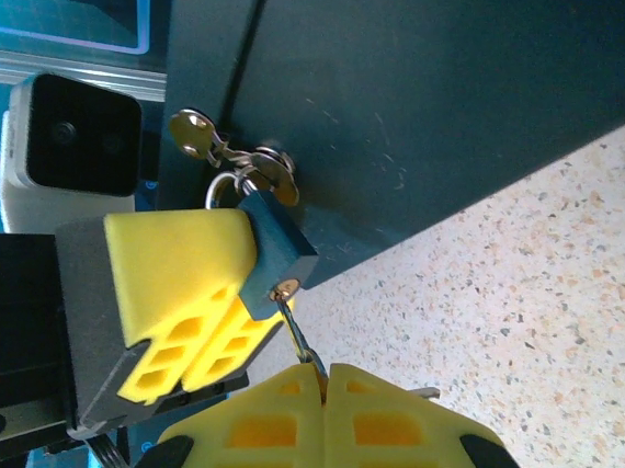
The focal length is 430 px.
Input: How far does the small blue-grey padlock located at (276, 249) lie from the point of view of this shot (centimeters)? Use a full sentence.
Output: The depth of the small blue-grey padlock located at (276, 249) is 10.2 centimeters.
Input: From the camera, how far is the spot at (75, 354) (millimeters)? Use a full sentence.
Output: Along the camera's viewing axis, the spot at (75, 354) is 120 millimeters out.
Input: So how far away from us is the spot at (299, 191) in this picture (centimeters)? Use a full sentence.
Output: The spot at (299, 191) has a depth from the camera of 11.7 centimeters.
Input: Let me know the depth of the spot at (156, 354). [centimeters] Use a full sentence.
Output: Looking through the camera, the spot at (156, 354) is about 11.2 centimeters away.
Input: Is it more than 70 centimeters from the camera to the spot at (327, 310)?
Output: No
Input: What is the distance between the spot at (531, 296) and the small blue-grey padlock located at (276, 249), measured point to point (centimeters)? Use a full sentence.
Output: Between the spot at (531, 296) and the small blue-grey padlock located at (276, 249), the distance is 10.6 centimeters.
